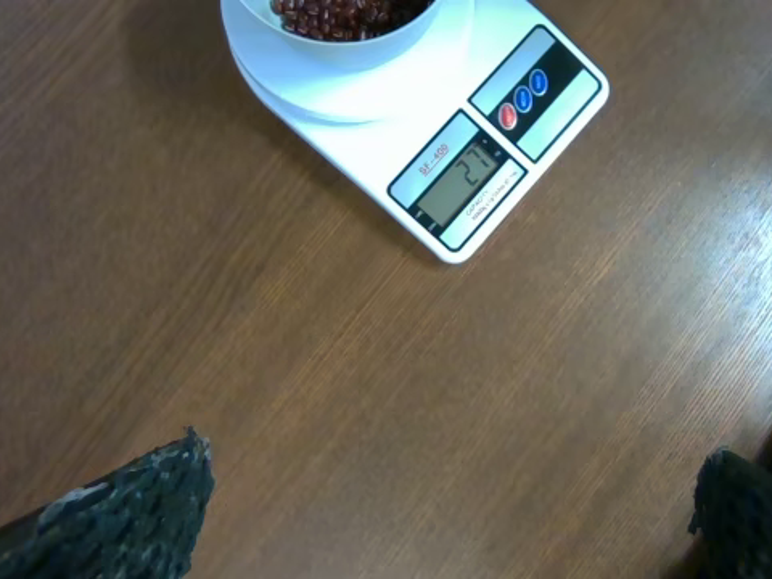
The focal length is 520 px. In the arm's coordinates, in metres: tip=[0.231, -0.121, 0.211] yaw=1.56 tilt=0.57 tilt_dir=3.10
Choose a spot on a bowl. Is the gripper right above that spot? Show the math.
Bowl: at (353, 55)
Going straight down, the gripper lands at: (451, 387)
Gap right in the picture ≈ -0.053 m
Gap up in the picture ≈ 0.170 m
Picture right, in the arm's axes = (cos(yaw), sin(yaw)) = (cos(1.56), sin(1.56)) = (0.011, 1.000)
Picture up, in the arm's axes = (-sin(yaw), cos(yaw)) = (-1.000, 0.011)
Move = gap right * picture right + gap up * picture up = -0.053 * (0.011, 1.000) + 0.170 * (-1.000, 0.011) = (-0.171, -0.051) m
Goal = tip + move = (0.231, -0.121) + (-0.171, -0.051) = (0.060, -0.172) m
Length of the move = sqrt((-0.171)^2 + (-0.051)^2) = 0.178 m
Lined up (within 0.02 m)? 0.178 >= 0.02, so no
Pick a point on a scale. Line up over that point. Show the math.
Scale: at (446, 126)
Going straight down, the gripper lands at: (451, 387)
Gap right in the picture ≈ -0.006 m
Gap up in the picture ≈ 0.154 m
Picture right, in the arm's axes = (cos(yaw), sin(yaw)) = (cos(1.56), sin(1.56)) = (0.011, 1.000)
Picture up, in the arm's axes = (-sin(yaw), cos(yaw)) = (-1.000, 0.011)
Move = gap right * picture right + gap up * picture up = -0.006 * (0.011, 1.000) + 0.154 * (-1.000, 0.011) = (-0.154, -0.004) m
Goal = tip + move = (0.231, -0.121) + (-0.154, -0.004) = (0.077, -0.125) m
Length of the move = sqrt((-0.154)^2 + (-0.004)^2) = 0.154 m
Lined up to begin with (within 0.02 m)? 0.154 >= 0.02, so no
